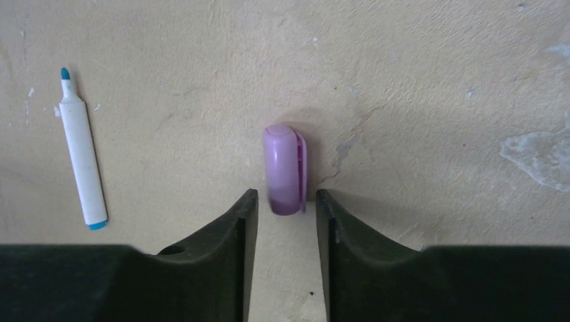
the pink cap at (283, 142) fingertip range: 33 mm
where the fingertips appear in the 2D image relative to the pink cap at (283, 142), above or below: below
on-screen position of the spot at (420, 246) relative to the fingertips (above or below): below
